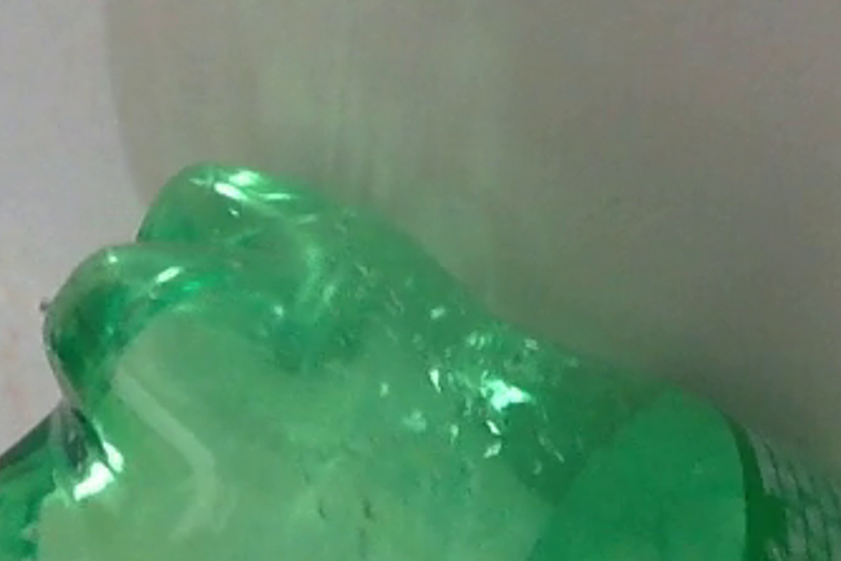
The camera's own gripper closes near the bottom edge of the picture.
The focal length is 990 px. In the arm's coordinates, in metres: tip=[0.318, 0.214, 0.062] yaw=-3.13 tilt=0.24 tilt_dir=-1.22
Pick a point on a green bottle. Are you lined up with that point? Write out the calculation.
Green bottle: at (331, 532)
Going straight down, the gripper lands at: (409, 539)
Gap right in the image ≈ -0.006 m
Gap up in the image ≈ 0.003 m
Image right, in the arm's axes = (cos(yaw), sin(yaw)) = (cos(-3.13), sin(-3.13)) = (-1.000, -0.012)
Image up, in the arm's axes = (-sin(yaw), cos(yaw)) = (0.012, -1.000)
Move = gap right × image right + gap up × image up = -0.006 × (-1.000, -0.012) + 0.003 × (0.012, -1.000) = (0.006, -0.003) m
New position = tip + move = (0.318, 0.214) + (0.006, -0.003) = (0.324, 0.211) m
Length of the move = √(0.006² + (-0.003)²) = 0.007 m
Lined up (within 0.02 m)? 0.007 < 0.02, so yes
